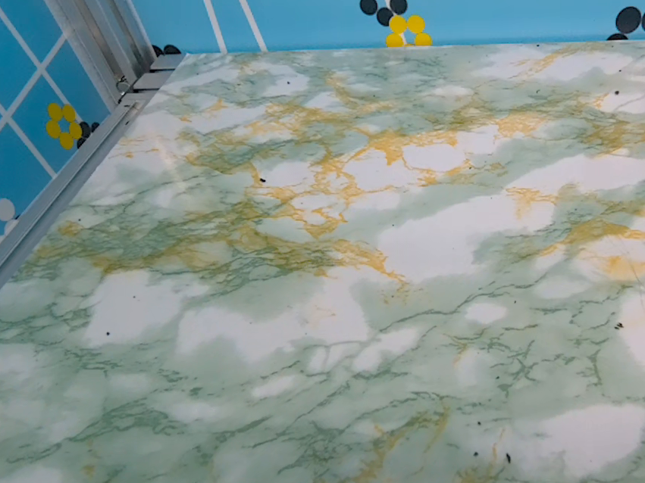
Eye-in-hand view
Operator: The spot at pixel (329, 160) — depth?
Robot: 31.7 centimetres
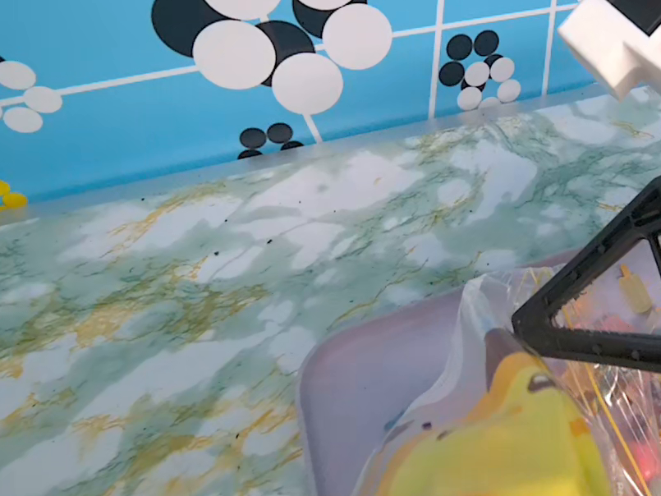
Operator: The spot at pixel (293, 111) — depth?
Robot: 50.3 centimetres
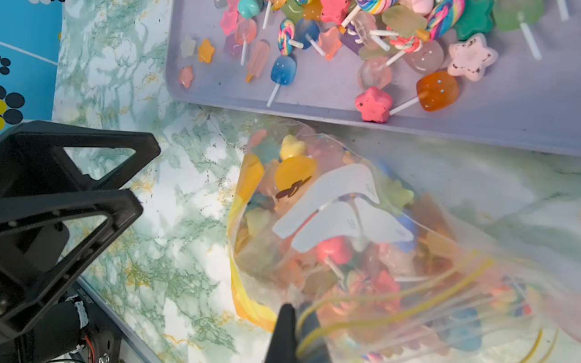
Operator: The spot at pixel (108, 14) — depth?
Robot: 41.0 centimetres
